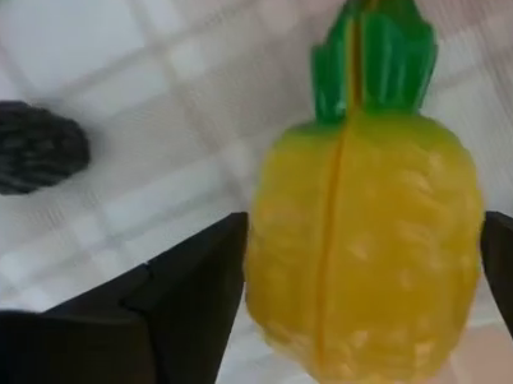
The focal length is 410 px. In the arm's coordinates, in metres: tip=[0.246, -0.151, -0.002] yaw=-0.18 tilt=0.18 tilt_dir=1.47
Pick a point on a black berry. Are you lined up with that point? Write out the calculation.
Black berry: at (15, 144)
Going straight down, the gripper lands at: (354, 230)
Offset right in the picture ≈ -0.076 m
Offset up in the picture ≈ 0.026 m
Picture right, in the arm's axes = (cos(yaw), sin(yaw)) = (cos(-0.18), sin(-0.18)) = (0.984, -0.179)
Picture up, in the arm's axes = (-sin(yaw), cos(yaw)) = (0.179, 0.984)
Move = offset right · picture right + offset up · picture up = -0.076 · (0.984, -0.179) + 0.026 · (0.179, 0.984) = (-0.070, 0.039) m
Target = tip + move = (0.246, -0.151) + (-0.070, 0.039) = (0.176, -0.112) m
Distance to move = √((-0.070)² + 0.039²) = 0.080 m
Lined up (within 0.02 m)? 0.080 ≥ 0.02, so no
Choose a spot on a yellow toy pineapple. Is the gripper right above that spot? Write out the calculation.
Yellow toy pineapple: at (360, 243)
Going straight down, the gripper lands at: (354, 230)
Offset right in the picture ≈ -0.001 m
Offset up in the picture ≈ 0.011 m (measured parallel to the ground, though from here the point appears below the landing spot)
Picture right, in the arm's axes = (cos(yaw), sin(yaw)) = (cos(-0.18), sin(-0.18)) = (0.984, -0.179)
Picture up, in the arm's axes = (-sin(yaw), cos(yaw)) = (0.179, 0.984)
Move = offset right · picture right + offset up · picture up = -0.001 · (0.984, -0.179) + 0.011 · (0.179, 0.984) = (0.001, 0.011) m
Target = tip + move = (0.246, -0.151) + (0.001, 0.011) = (0.247, -0.140) m
Distance to move = √(0.001² + 0.011²) = 0.011 m
Lined up (within 0.02 m)? 0.011 < 0.02, so yes
